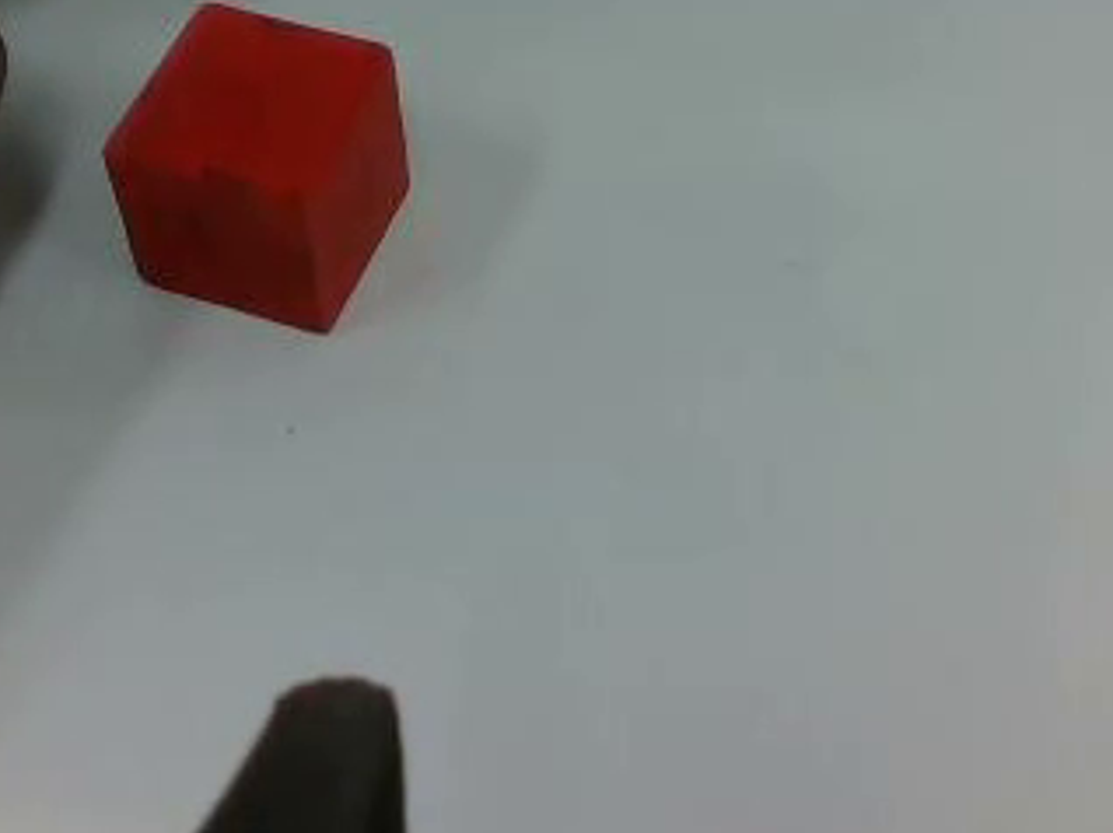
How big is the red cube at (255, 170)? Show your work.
Physical size ≈ 6.6 cm
Edge pixels: (218, 303), (297, 27)
Apparent size = √((297 - 218)² + (303 - 27)²) = 287 px
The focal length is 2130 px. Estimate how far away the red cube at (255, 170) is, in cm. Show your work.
Depth = focal length · physical size / apparent size = 2130 · 6.6 / 287 = 49.0 cm
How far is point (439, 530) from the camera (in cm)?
45.3
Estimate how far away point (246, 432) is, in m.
0.471
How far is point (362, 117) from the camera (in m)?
0.471
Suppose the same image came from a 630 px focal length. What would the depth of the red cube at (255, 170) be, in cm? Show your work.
Depth = focal length · physical size / apparent size = 630 · 6.6 / 287 = 14.5 cm
